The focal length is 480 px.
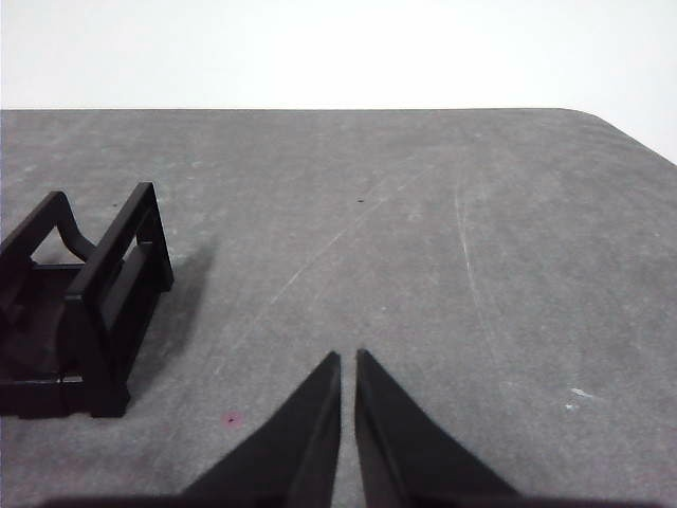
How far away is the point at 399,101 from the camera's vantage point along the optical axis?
2.218 ft

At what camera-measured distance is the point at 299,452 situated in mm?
76

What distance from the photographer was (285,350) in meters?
0.288

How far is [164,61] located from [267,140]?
19.4 cm

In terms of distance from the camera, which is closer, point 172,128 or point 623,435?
point 623,435

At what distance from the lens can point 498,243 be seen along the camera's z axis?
0.393 metres

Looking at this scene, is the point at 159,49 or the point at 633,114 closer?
the point at 159,49

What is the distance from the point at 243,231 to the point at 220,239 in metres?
0.022

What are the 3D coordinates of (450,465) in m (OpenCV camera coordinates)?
(0.016, 0.032, 0.072)

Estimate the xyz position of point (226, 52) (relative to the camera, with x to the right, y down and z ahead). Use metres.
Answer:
(-0.159, -0.265, 0.634)

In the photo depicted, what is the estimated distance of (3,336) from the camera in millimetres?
260

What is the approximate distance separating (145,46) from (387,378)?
2.164 ft

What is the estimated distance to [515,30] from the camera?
0.629 metres

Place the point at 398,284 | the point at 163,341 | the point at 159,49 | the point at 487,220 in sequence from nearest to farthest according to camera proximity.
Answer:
1. the point at 163,341
2. the point at 398,284
3. the point at 487,220
4. the point at 159,49

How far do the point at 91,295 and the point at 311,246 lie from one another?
19.1cm

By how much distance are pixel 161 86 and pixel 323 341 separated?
1.689 ft

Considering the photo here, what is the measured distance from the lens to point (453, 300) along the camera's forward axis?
0.332m

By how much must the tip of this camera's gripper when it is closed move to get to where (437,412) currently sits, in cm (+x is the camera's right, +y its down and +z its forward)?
(4.7, 5.5, 12.9)

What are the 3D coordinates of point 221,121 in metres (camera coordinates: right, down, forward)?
(-0.167, -0.175, 0.636)

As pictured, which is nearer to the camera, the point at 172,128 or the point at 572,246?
the point at 572,246

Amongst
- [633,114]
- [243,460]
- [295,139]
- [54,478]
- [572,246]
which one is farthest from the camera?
[633,114]

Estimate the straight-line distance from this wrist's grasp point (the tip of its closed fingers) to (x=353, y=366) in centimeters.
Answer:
16.0

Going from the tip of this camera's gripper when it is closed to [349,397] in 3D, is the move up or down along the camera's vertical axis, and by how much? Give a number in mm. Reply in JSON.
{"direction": "down", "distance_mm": 49}

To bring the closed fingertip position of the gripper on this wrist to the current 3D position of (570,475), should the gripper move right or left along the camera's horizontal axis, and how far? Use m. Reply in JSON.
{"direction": "right", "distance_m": 0.104}

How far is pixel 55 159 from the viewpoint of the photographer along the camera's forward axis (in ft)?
1.692

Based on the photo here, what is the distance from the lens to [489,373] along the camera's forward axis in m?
0.276

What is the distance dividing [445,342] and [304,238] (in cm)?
15.4
